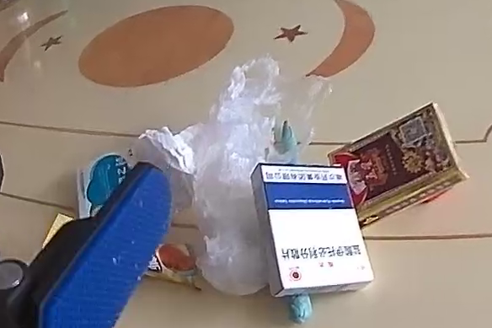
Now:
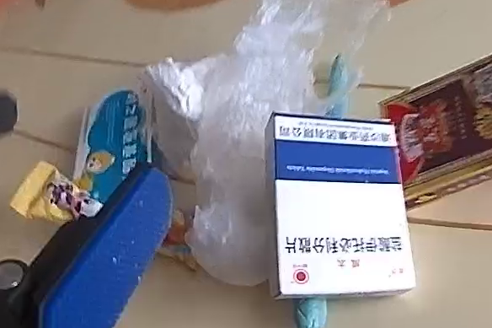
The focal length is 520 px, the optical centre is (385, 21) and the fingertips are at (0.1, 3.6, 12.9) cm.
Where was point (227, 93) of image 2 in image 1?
[216, 152]
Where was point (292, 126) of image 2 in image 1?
[274, 172]
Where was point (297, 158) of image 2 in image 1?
[281, 194]
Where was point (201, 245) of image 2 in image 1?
[211, 266]
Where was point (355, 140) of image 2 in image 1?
[319, 179]
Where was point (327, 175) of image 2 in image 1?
[303, 205]
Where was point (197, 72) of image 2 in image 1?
[185, 137]
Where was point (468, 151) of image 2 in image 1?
[399, 182]
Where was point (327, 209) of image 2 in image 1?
[305, 227]
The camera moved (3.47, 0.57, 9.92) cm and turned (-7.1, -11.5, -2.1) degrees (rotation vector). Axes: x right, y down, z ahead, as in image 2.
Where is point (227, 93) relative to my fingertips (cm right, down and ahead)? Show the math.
Match in image 1: (216, 152)
Lens distortion: too large to triangulate
Estimated depth ~ 27.1 cm
Right of the camera ~ -8.6 cm
Down from the camera ~ 3.9 cm
From the fingertips = (right, down, depth) - fingertips = (-8.6, 3.9, 27.1) - (0.1, 3.6, 12.9) = (-8.7, 0.3, 14.2) cm
Would the fingertips close on that exact spot? no
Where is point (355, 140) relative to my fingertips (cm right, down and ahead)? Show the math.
Match in image 1: (319, 179)
Lens distortion: too large to triangulate
Estimated depth ~ 24.3 cm
Right of the camera = (x - centre x) * depth / focal length = (355 - 385) * 24.3 / 520 = -1.4 cm
Down from the camera = (y - centre y) * depth / focal length = (140 - 21) * 24.3 / 520 = 5.6 cm
From the fingertips = (right, down, depth) - fingertips = (-1.4, 5.6, 24.3) - (0.1, 3.6, 12.9) = (-1.5, 2.0, 11.4) cm
Would the fingertips close on that exact spot? no
